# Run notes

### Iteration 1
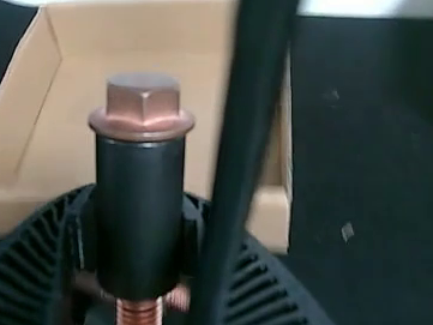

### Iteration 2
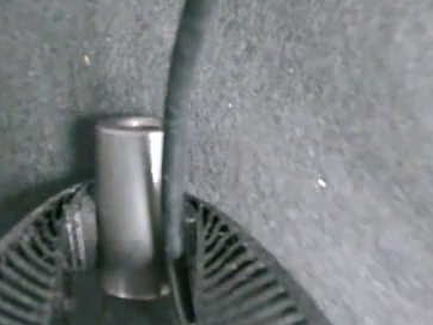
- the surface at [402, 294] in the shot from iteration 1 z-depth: 0.237 metres
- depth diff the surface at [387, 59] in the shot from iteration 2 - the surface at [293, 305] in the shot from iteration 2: 0.022 metres
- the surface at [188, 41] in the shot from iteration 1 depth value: 0.335 metres
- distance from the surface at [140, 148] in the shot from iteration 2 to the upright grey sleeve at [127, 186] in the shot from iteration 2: 0.008 metres
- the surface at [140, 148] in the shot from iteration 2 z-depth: 0.103 metres
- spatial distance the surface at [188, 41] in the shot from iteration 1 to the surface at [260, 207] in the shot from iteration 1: 0.147 metres
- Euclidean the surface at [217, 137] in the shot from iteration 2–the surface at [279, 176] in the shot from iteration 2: 0.016 metres
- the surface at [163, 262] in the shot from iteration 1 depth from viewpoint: 0.114 metres
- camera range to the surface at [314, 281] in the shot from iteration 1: 0.243 metres
